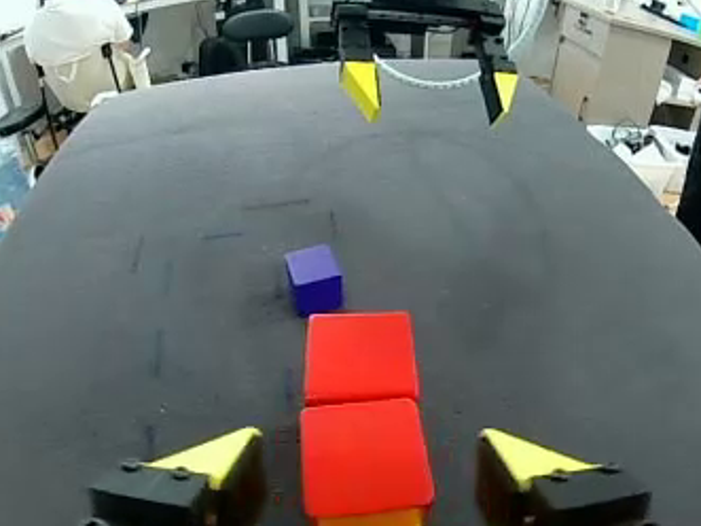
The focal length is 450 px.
### gripper aperture needed for the red cube near 358,353? Answer in millimetres.
30mm

### Compare the depth of the purple cube near 312,268 and the red cube near 358,353; which is closer to the camera?
The red cube

